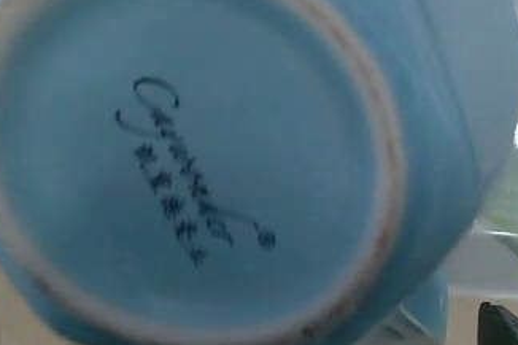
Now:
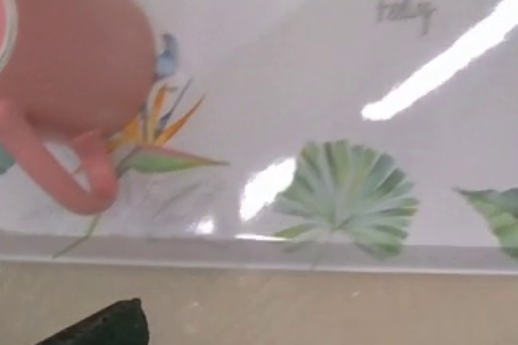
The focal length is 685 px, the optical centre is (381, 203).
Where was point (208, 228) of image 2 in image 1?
hidden
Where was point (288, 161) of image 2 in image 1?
hidden
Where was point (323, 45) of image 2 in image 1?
out of view
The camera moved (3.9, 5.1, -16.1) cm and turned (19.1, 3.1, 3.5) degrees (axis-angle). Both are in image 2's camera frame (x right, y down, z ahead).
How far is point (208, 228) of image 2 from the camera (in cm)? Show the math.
Match in image 1: hidden, so can't triangulate
Depth by eye ≈ 34.3 cm
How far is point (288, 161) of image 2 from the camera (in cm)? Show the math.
Match in image 1: hidden, so can't triangulate
Depth by eye ≈ 34.0 cm
